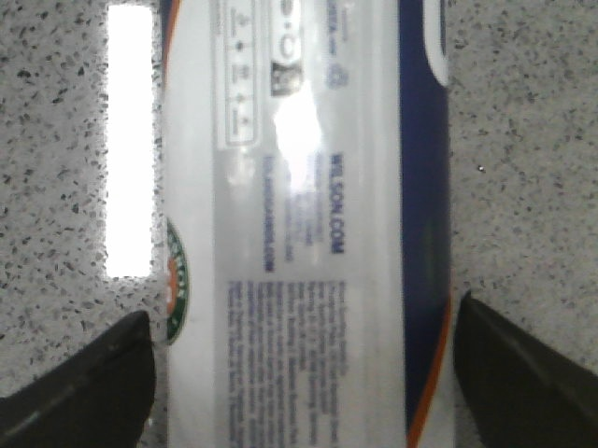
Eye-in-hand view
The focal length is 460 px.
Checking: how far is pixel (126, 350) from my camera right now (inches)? About 3.8 in
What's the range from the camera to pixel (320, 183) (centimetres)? About 8.6 cm
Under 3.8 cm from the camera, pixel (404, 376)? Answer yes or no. No
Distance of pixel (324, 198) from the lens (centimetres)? About 8.6 cm
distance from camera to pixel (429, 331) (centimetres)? About 9.4 cm
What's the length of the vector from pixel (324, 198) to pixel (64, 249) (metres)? About 0.105 m
